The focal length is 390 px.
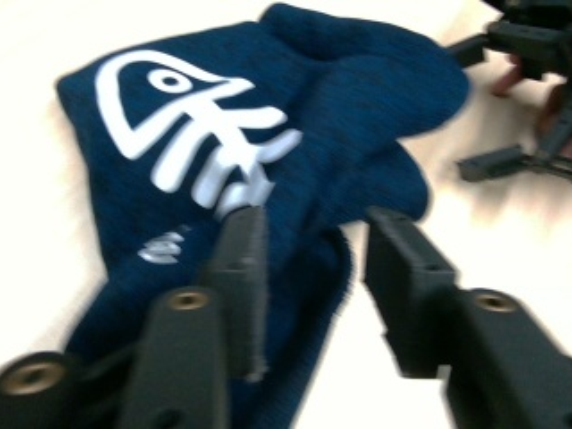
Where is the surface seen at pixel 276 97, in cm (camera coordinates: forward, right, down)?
(23.4, -0.6, -7.0)

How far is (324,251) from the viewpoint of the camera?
204mm

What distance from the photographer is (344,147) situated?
0.19 metres

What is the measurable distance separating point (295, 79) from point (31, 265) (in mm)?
178

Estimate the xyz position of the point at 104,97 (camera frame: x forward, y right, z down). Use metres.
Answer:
(0.197, -0.093, -0.060)

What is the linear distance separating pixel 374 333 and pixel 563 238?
16.7cm

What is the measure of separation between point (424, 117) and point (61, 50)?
22.8 centimetres

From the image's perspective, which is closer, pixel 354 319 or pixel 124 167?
pixel 124 167

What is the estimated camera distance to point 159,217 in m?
0.19

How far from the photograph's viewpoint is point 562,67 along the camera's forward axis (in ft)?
0.82

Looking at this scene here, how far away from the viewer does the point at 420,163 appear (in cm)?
27.4

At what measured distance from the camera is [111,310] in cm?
16.3

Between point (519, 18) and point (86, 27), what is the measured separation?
30.1cm

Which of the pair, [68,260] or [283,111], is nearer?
[68,260]

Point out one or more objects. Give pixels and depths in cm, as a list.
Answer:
- sock (306, 117): 20.5 cm

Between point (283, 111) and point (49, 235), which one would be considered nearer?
point (49, 235)

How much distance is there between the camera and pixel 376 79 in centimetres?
21.1

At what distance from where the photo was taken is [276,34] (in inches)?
9.93
